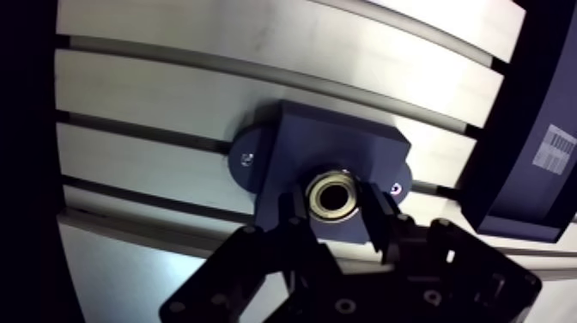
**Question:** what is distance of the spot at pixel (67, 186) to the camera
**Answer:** 20.7 cm

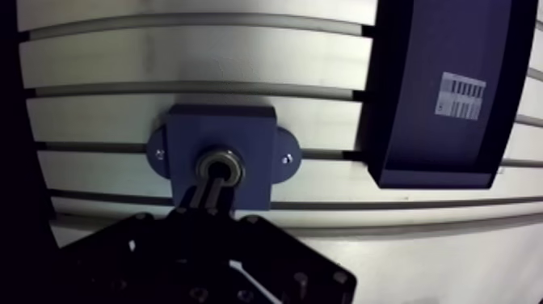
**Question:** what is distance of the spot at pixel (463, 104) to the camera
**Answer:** 22.2 cm

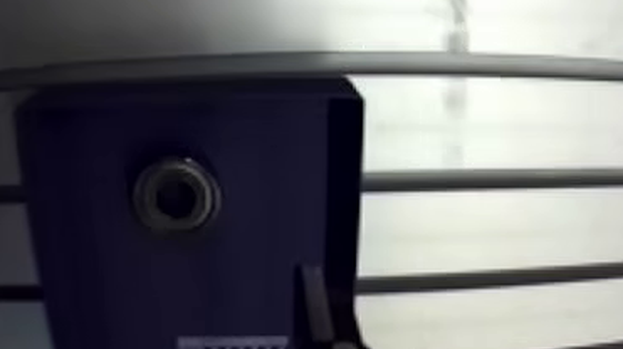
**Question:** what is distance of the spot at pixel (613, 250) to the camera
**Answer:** 29.1 cm

